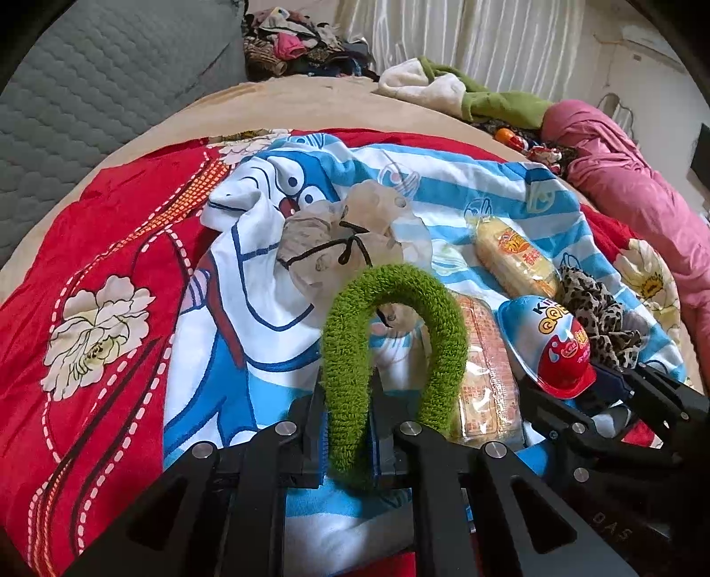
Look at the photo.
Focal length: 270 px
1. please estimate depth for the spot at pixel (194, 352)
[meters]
That's 0.088 m.
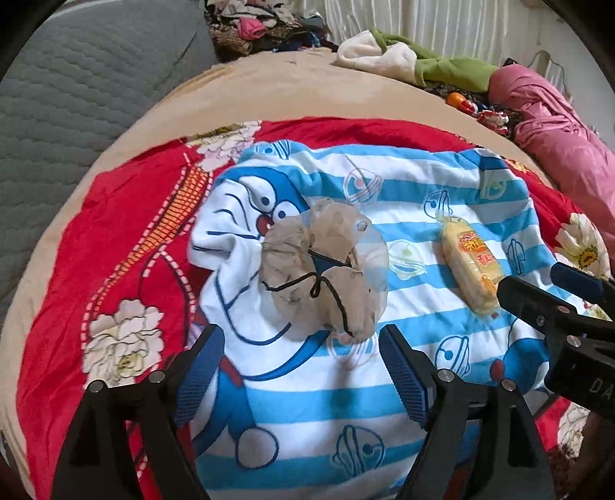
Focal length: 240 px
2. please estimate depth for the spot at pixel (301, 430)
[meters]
That's 0.116 m.
